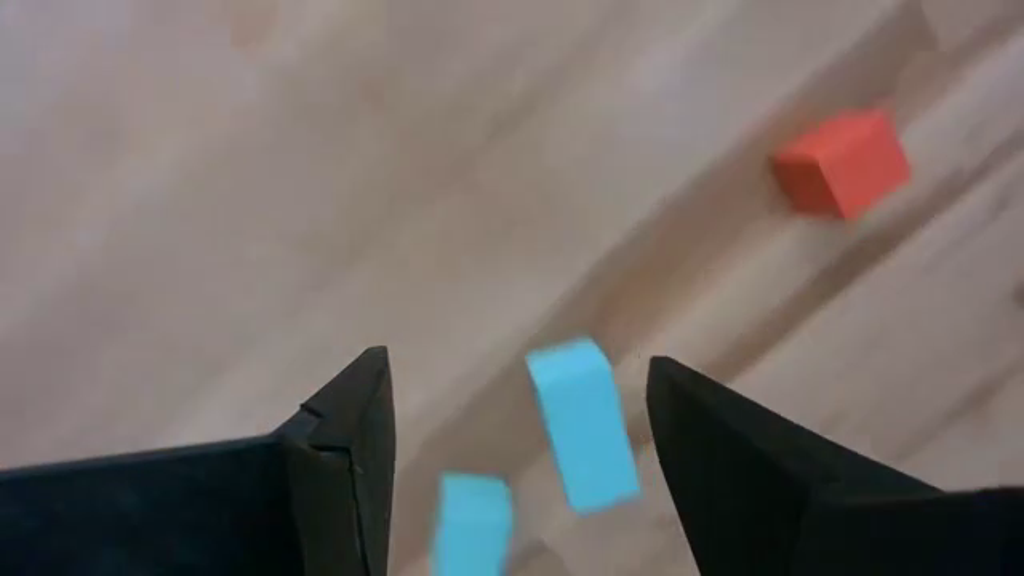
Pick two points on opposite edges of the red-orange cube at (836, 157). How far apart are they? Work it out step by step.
Physical size ≈ 3.7 cm
Opposite edges: (818, 125), (866, 209)
Size in pixels = √((866 - 818)² + (209 - 125)²) = 97 px
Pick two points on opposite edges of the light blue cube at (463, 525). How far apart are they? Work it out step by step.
Physical size ≈ 3.1 cm
Opposite edges: (436, 523), (511, 529)
Size in pixels = √((511 - 436)² + (529 - 523)²) = 75 px
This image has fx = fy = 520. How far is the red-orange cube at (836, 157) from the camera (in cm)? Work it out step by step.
Depth = focal length · physical size / size in pixels = 520 · 3.7 / 97 = 19.8 cm
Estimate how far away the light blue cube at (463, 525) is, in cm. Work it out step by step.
Depth = focal length · physical size / size in pixels = 520 · 3.1 / 75 = 21.5 cm
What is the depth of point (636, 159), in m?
0.204
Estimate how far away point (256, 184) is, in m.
0.186
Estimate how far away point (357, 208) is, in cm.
19.4
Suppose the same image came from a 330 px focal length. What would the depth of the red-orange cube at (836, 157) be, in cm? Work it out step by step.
Depth = focal length · physical size / size in pixels = 330 · 3.7 / 97 = 12.6 cm
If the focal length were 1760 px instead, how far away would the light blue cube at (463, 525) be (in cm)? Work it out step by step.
Depth = focal length · physical size / size in pixels = 1760 · 3.1 / 75 = 72.7 cm
